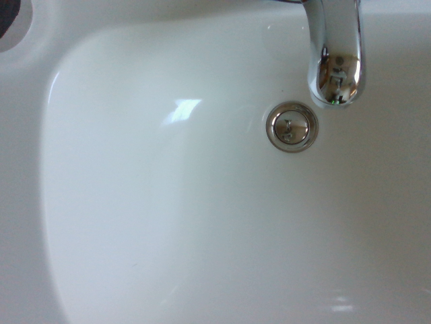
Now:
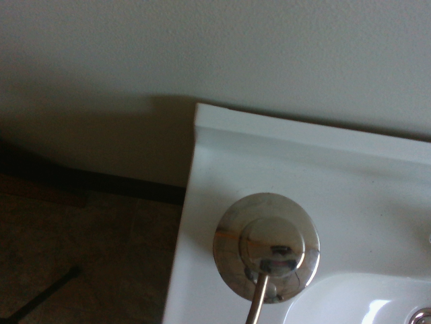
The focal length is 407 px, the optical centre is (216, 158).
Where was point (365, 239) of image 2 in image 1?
out of view
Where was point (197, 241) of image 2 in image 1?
out of view
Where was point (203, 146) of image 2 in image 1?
out of view
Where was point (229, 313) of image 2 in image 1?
out of view
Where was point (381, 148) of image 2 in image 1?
out of view
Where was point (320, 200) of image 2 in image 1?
out of view
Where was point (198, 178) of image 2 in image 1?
out of view
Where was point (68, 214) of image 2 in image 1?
out of view
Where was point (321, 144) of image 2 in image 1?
out of view
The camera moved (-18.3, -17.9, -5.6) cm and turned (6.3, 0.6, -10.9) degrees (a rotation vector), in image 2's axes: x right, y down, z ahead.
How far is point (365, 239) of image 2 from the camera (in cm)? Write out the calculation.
In image 1: out of view, so can't triangulate
Depth: about 37.0 cm
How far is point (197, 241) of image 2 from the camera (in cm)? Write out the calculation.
In image 1: out of view, so can't triangulate
Depth: about 36.1 cm
